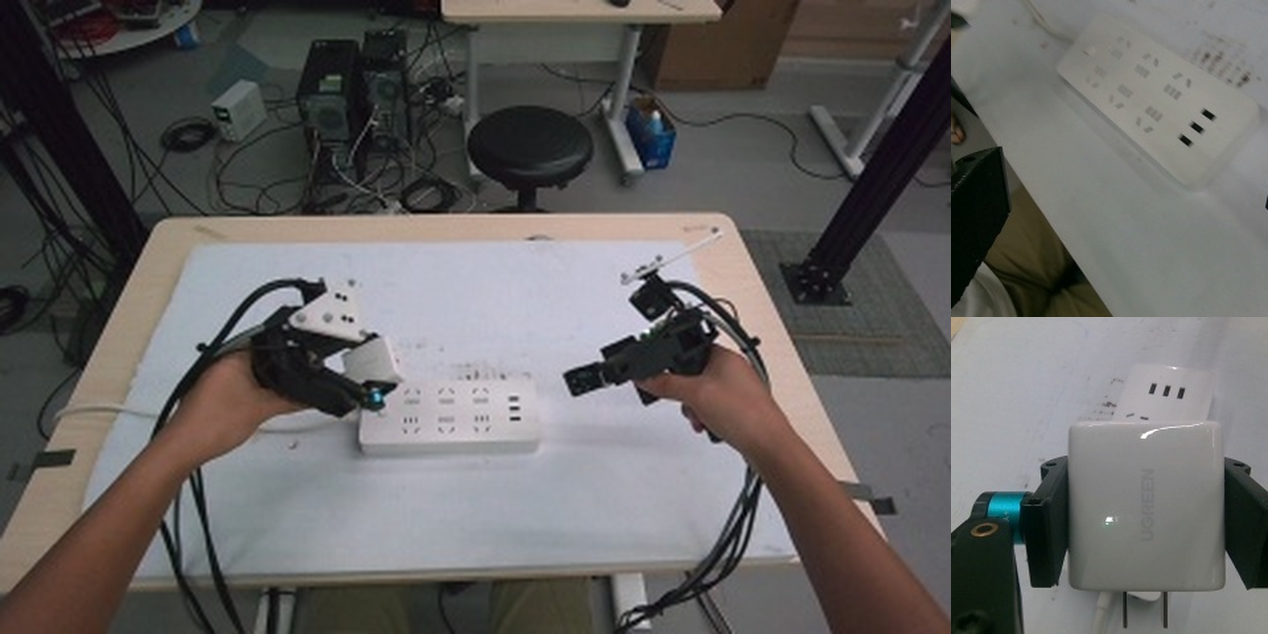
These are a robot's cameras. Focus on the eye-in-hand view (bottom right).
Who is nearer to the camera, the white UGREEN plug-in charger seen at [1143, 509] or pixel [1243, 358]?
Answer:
The white UGREEN plug-in charger seen at [1143, 509].
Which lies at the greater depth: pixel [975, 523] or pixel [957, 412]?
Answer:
Pixel [957, 412].
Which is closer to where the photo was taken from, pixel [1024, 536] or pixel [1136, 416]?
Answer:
Pixel [1024, 536].
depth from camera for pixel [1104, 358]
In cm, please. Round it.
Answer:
34 cm.
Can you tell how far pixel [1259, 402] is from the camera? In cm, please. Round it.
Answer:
28 cm.
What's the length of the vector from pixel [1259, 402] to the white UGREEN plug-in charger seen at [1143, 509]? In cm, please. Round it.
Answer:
25 cm.
